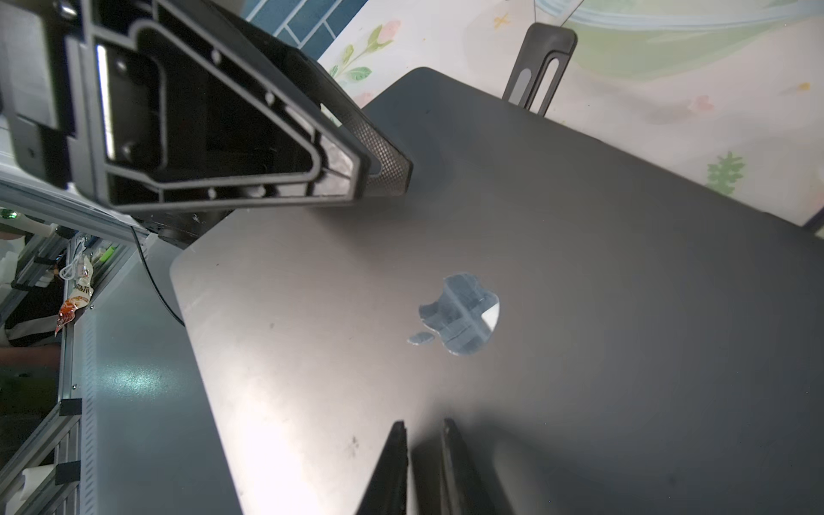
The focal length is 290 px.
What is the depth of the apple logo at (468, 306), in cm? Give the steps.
True size ≈ 2.6 cm
Edge pixels: (440, 338), (485, 289)
Size in the image = √((485 − 440)² + (338 − 289)²) = 67 px
Distance = focal length × true size / size in the image = 290 × 2.6 / 67 = 11.3 cm
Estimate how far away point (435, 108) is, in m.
0.174
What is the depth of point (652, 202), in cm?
11.4
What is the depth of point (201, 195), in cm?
9.6
